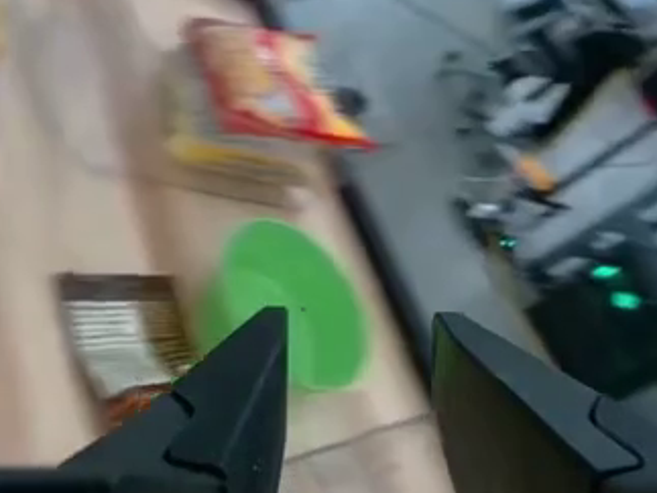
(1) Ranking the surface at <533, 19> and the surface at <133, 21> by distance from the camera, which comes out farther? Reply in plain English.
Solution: It would be the surface at <533, 19>.
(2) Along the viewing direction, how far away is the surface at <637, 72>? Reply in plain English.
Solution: I'd say 3.190 m.
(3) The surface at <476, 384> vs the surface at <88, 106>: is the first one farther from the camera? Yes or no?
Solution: No
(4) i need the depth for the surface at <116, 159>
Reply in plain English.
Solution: About 0.436 m from the camera.
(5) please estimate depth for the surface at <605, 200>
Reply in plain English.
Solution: It's roughly 3.439 m from the lens.
